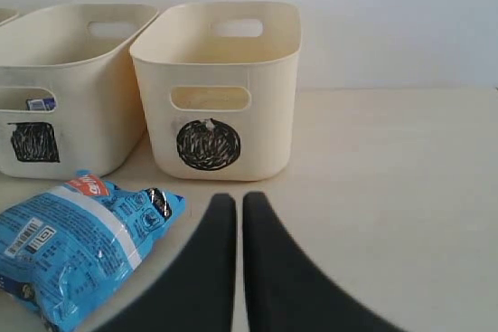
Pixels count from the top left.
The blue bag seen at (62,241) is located 10.4 in from the end effector's fingertips.
